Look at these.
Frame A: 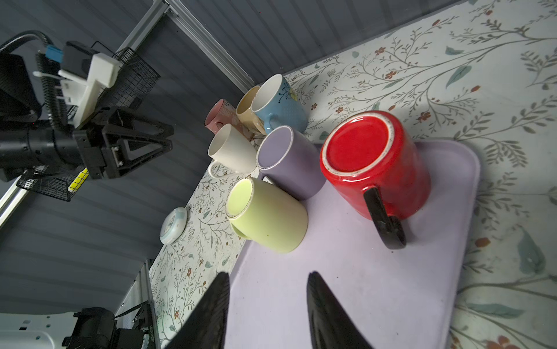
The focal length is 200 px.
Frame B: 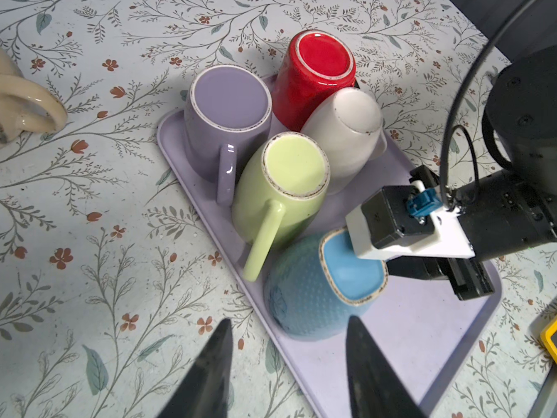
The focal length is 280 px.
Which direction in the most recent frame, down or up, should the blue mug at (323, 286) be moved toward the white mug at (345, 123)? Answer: Up
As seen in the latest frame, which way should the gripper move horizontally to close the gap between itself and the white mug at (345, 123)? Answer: Right
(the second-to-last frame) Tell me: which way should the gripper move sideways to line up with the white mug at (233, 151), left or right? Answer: Left
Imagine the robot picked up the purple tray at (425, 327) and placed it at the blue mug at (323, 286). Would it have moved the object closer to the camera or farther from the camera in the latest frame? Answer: Closer
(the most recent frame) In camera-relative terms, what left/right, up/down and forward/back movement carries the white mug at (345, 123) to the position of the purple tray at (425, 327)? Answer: 9.6 centimetres right / 19.8 centimetres down / 4.5 centimetres forward
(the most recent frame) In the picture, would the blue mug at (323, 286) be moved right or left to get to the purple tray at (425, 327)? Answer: Right
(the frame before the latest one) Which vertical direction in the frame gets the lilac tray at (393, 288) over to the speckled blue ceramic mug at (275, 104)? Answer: Up
